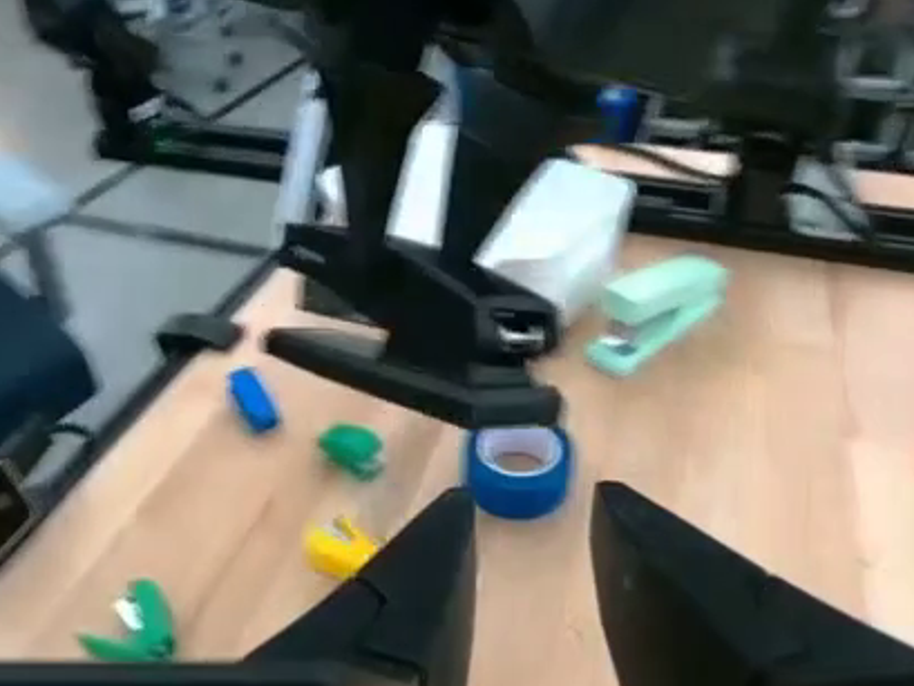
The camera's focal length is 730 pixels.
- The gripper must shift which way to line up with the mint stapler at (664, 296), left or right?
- Hmm, right.
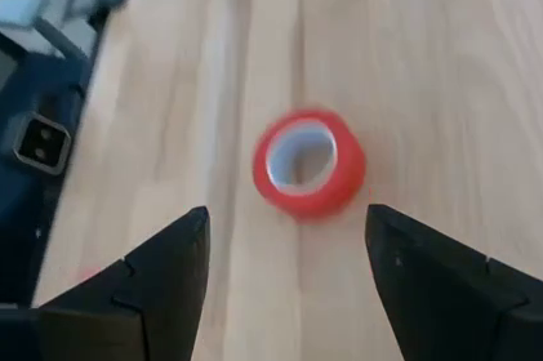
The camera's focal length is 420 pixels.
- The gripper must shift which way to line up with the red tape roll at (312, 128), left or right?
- Hmm, right.
